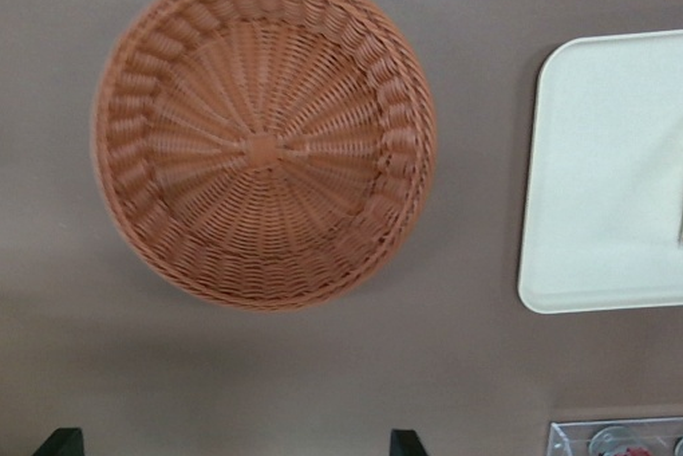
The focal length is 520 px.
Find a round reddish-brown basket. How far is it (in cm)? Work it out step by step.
Pixel: (265, 124)
Edge pixels: (94, 136), (434, 136)
Span in the image = 434 - 94 = 340 px
True span ~ 28.6 cm
Depth = focal length * true span / span in the image = 520 * 28.6 / 340 = 43.7 cm
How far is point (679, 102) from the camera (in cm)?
46.9
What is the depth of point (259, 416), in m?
0.611
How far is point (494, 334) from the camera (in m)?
0.564
